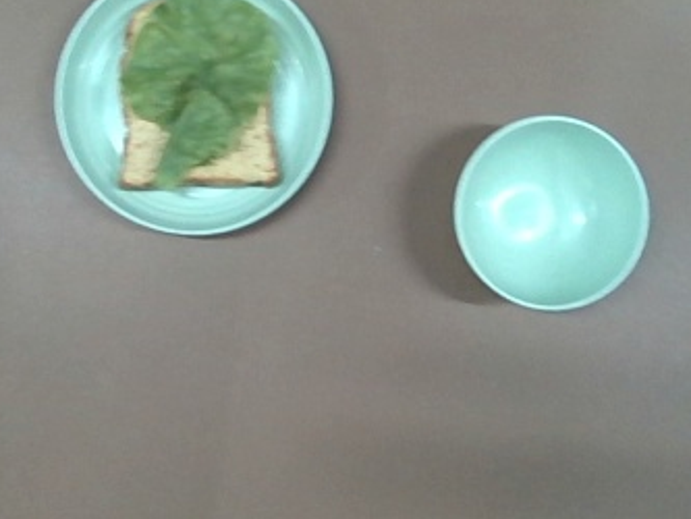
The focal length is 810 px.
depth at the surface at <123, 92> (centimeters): 56
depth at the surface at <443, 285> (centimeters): 62
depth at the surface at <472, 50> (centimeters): 62
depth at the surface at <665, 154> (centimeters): 64
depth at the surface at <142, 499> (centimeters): 59
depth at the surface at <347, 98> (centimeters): 61
